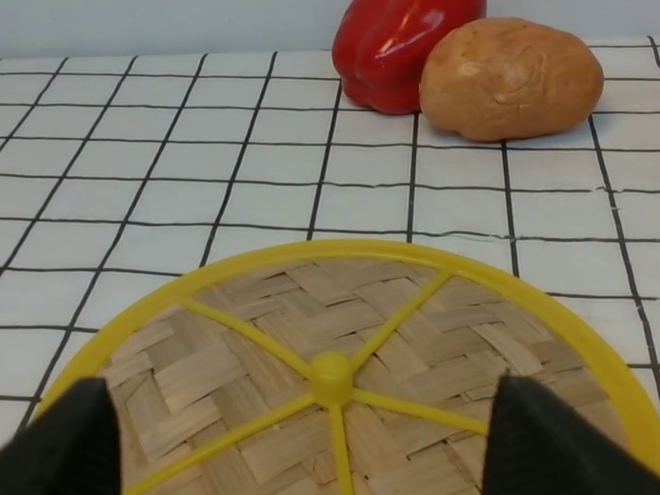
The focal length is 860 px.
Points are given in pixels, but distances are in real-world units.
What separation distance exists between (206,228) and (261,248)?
54 millimetres

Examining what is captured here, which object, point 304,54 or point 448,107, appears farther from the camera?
point 304,54

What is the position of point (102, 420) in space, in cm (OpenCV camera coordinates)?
(-2.8, 2.2, 10.7)

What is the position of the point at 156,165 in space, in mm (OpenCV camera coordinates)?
(-96, -46, 469)

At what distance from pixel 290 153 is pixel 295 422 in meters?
0.223

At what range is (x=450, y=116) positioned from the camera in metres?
0.453

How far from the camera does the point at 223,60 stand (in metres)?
0.569

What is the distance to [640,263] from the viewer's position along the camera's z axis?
38.8 centimetres

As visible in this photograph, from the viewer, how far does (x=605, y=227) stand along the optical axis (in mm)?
409

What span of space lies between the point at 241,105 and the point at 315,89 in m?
0.048

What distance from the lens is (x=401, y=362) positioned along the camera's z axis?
0.301m

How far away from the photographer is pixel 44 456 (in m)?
0.091

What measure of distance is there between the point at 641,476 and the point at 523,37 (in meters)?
0.371

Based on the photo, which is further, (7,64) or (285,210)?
(7,64)

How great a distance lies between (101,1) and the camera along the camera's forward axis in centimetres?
54.7

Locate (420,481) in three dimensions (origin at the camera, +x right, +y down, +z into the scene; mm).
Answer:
(27, 71, 264)

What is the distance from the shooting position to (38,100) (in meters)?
0.531

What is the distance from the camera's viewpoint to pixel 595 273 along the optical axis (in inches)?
15.09

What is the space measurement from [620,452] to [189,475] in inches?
7.73

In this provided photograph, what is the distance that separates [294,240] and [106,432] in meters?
0.304

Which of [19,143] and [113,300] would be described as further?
[19,143]

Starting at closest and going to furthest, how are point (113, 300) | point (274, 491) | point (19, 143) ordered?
point (274, 491)
point (113, 300)
point (19, 143)

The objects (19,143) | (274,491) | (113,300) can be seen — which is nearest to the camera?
(274,491)
